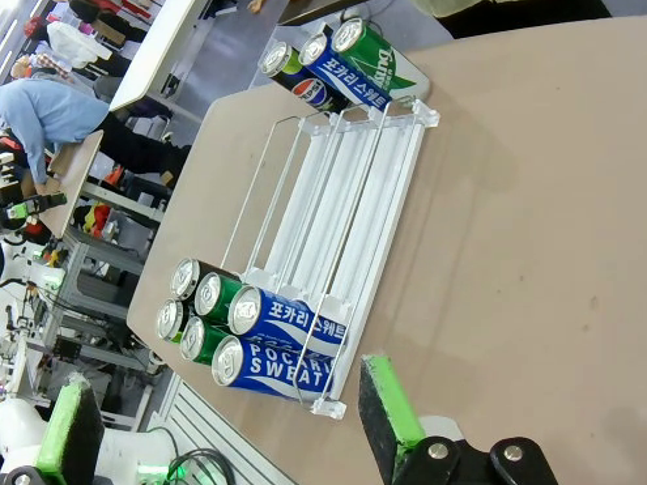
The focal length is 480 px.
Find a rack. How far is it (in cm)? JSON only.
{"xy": [323, 246], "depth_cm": 61.9}
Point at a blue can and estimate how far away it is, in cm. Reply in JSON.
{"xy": [318, 56], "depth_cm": 55.4}
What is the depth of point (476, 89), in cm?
50.3
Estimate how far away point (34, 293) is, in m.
2.47
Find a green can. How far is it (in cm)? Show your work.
Position in the image: (201, 340)
Opposite edges: (190, 360), (209, 326)
Size in pixels = √((209 - 190)² + (360 - 326)²) = 39 px
Physical size ≈ 4.5 cm
Distance from the camera = focal length × physical size / size in pixels = 480 × 4.5 / 39 = 55.4 cm
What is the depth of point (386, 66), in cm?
52.1
